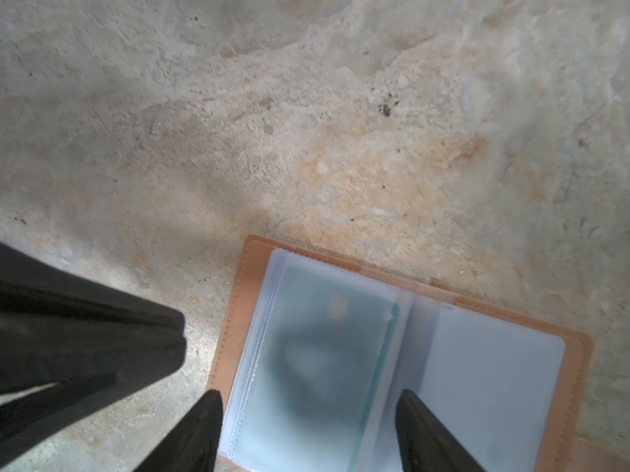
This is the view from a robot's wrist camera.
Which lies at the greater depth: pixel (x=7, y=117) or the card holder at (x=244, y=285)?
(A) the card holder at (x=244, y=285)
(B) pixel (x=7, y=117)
(B) pixel (x=7, y=117)
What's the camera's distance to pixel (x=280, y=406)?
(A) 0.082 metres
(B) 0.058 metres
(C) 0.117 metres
(C) 0.117 metres
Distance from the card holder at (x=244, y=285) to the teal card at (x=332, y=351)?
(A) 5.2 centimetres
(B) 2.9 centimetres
(A) 5.2 centimetres
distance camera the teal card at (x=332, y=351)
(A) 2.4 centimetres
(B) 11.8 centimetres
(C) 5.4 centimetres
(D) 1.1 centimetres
(B) 11.8 centimetres
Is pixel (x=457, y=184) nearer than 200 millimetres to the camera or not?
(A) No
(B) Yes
(B) Yes
